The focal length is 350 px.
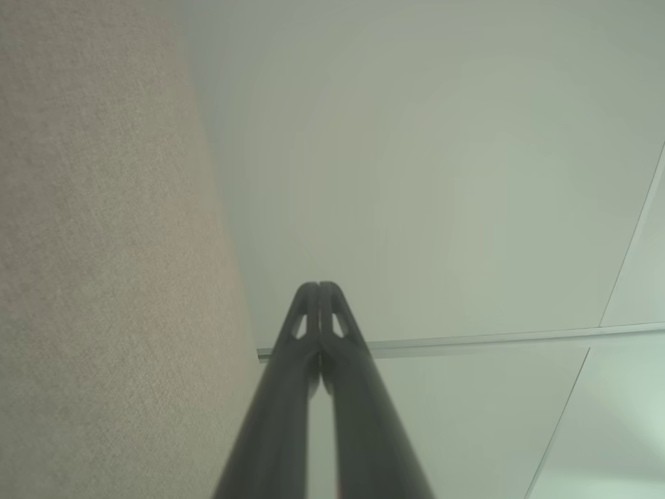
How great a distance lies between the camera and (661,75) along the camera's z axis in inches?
26.40

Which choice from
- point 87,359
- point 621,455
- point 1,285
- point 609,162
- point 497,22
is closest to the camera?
point 1,285

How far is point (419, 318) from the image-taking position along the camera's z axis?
944 mm

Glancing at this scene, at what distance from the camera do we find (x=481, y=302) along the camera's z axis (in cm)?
92.2

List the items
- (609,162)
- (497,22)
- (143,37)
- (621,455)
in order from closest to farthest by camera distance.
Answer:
(143,37), (497,22), (609,162), (621,455)

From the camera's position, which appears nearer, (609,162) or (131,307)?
(131,307)

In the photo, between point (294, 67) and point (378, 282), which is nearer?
point (294, 67)

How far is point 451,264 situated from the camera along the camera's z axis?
2.862ft

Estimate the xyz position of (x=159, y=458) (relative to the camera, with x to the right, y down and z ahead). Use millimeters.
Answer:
(-124, 150, 237)

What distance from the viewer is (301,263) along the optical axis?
86.0 cm

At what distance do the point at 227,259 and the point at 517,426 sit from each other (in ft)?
3.893

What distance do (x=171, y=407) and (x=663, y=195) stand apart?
3.441ft

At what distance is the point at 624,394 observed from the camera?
103.1 cm

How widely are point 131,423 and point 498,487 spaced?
1.508 meters

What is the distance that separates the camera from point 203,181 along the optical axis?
390 millimetres

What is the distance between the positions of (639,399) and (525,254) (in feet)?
2.222

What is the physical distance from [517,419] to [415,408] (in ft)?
1.166

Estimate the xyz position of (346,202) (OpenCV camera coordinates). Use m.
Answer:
(0.031, -0.105, 0.796)

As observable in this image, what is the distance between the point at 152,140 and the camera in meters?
0.273

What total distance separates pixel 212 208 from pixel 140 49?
0.567ft

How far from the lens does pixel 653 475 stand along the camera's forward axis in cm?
116.7

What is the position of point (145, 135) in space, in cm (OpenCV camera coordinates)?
(-14.1, -8.6, 26.2)

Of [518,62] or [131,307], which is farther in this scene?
[518,62]
